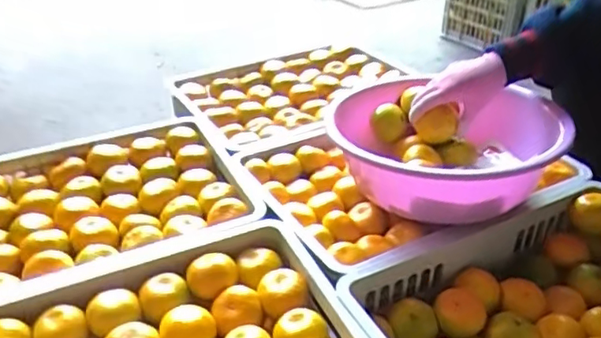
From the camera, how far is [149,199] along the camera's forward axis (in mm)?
936

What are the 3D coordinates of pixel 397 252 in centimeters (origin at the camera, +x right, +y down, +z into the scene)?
(13.5, 11.5, 78.1)

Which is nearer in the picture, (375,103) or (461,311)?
(461,311)

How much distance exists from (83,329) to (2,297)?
11.6 cm

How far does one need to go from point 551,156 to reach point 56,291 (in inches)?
26.19

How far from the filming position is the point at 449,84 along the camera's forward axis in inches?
34.24

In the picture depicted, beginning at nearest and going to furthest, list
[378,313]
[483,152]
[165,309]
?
[165,309] < [378,313] < [483,152]

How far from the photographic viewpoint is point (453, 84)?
871mm

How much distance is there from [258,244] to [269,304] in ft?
0.356

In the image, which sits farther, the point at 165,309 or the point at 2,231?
the point at 2,231

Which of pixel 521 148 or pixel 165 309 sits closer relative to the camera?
pixel 165 309

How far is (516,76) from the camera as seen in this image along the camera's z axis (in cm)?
87.8

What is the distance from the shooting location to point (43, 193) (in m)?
0.951

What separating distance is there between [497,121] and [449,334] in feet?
1.205

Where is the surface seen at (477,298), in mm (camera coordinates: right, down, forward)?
(245, 178, 780)

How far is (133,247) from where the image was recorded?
80.6cm

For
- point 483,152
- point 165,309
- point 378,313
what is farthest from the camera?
point 483,152

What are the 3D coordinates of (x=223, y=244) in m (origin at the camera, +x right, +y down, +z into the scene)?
(-0.111, 0.109, 0.814)

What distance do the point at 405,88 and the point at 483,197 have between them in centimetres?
30.7

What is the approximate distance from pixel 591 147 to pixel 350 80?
0.653 m

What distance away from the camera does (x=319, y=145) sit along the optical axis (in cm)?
106.8

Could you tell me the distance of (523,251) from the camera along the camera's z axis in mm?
886

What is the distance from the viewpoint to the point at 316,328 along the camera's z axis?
0.686 metres
